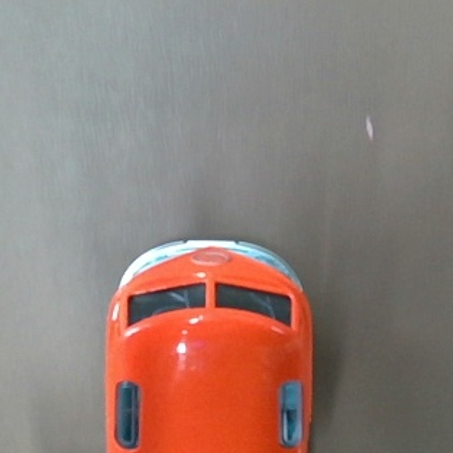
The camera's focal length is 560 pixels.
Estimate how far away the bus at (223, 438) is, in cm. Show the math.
Physical size ~ 4.4 cm
Edges: (107, 438), (307, 438)
Apparent size = 307 - 107 = 200 px
Depth = focal length * physical size / apparent size = 560 * 4.4 / 200 = 12.3 cm
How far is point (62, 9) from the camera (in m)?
0.15
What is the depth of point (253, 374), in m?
0.12
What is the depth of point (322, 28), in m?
0.15
